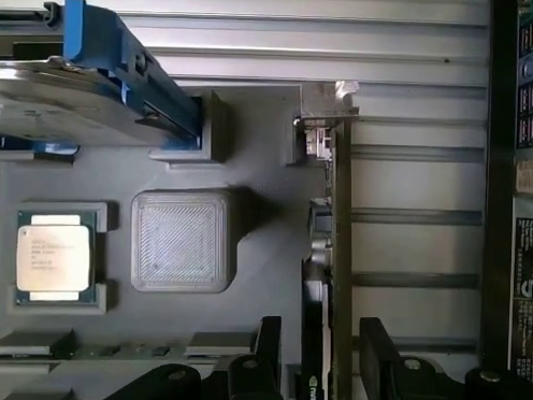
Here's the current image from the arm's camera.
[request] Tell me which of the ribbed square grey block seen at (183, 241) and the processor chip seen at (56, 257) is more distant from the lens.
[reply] The processor chip
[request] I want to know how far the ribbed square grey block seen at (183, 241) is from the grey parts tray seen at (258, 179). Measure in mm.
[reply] 144 mm
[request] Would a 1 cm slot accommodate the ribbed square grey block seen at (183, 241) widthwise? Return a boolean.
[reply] False
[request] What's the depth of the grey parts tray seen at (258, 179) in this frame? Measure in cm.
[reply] 26.0 cm
